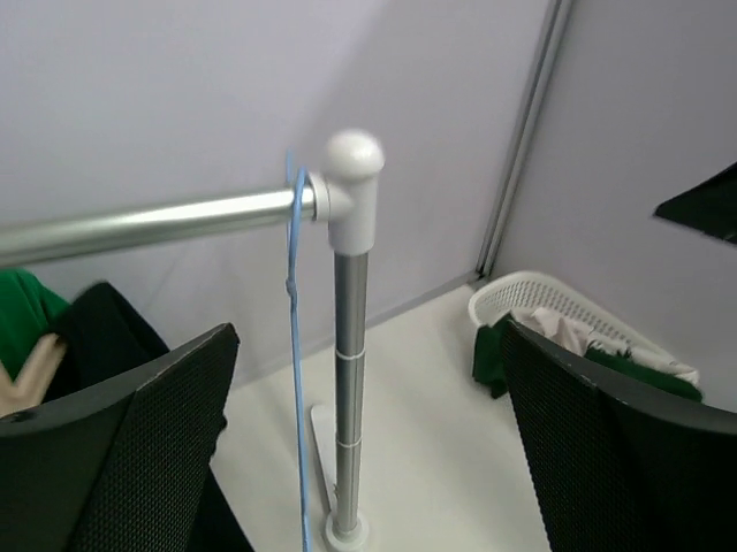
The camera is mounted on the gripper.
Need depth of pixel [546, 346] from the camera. It's roughly 11.9cm from the lens.
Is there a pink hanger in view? no
